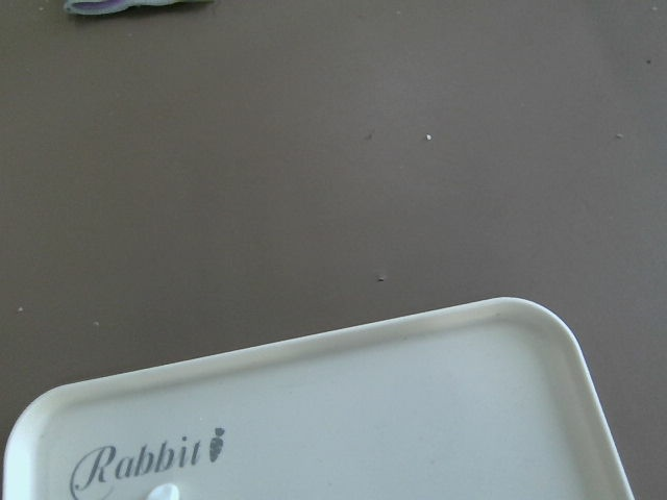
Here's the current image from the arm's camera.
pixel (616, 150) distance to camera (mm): 290
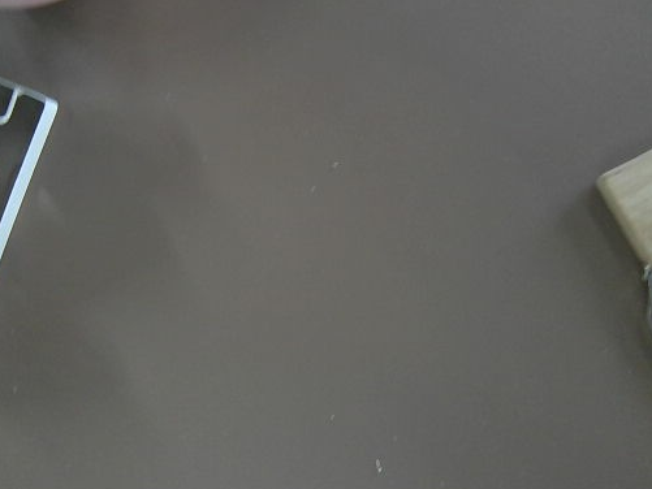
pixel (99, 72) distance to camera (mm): 422
